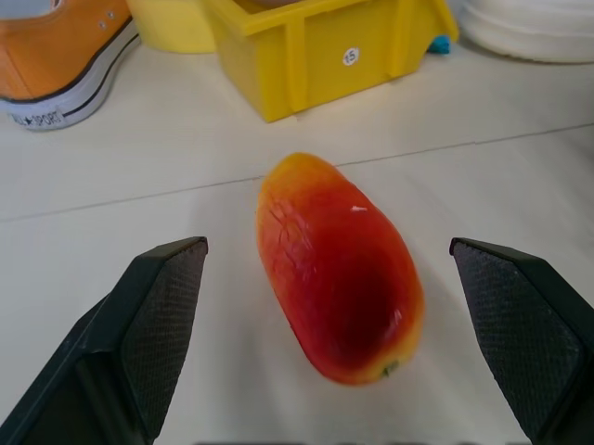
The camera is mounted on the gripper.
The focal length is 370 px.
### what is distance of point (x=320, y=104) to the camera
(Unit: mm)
279

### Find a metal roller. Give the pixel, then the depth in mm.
Metal roller not visible

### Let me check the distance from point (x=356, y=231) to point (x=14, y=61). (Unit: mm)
265

